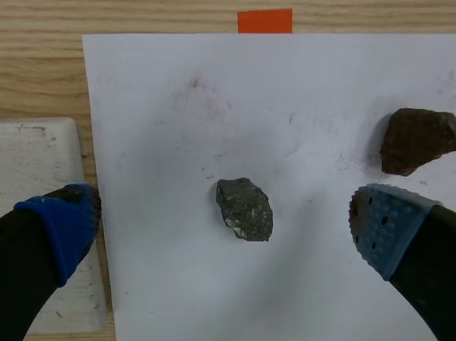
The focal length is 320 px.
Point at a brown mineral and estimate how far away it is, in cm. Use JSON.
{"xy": [417, 140], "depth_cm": 11.9}
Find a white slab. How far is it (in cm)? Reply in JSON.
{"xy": [1, 203], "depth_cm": 12.8}
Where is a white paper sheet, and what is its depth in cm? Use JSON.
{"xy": [277, 324], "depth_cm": 17.0}
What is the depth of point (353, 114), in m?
0.130
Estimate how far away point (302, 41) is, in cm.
12.0
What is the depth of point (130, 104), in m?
0.127
